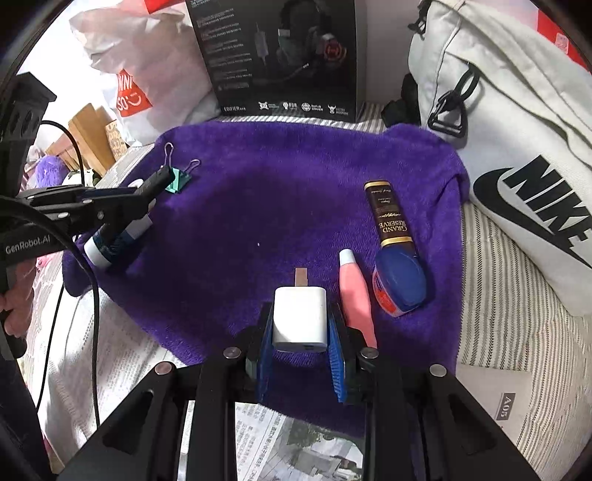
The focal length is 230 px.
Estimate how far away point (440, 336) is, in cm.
9.5
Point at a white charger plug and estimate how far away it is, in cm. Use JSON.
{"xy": [300, 318], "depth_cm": 10.3}
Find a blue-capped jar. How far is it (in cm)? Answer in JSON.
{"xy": [402, 285], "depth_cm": 10.6}
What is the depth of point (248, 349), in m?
0.080
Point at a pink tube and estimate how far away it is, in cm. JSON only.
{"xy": [354, 289], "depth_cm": 13.0}
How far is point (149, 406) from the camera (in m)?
0.048
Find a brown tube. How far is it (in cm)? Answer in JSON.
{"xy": [389, 215], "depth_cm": 15.5}
